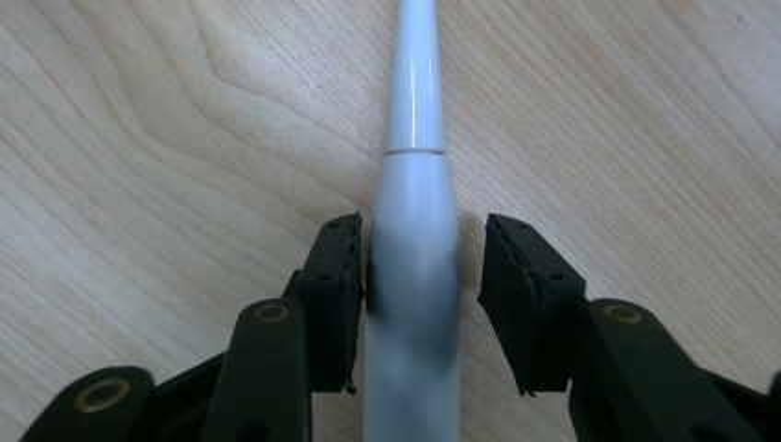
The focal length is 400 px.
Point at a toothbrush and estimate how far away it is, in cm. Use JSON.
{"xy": [413, 363], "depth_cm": 8.4}
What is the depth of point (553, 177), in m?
0.117
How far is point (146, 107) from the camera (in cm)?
11.1
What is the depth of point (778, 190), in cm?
12.0
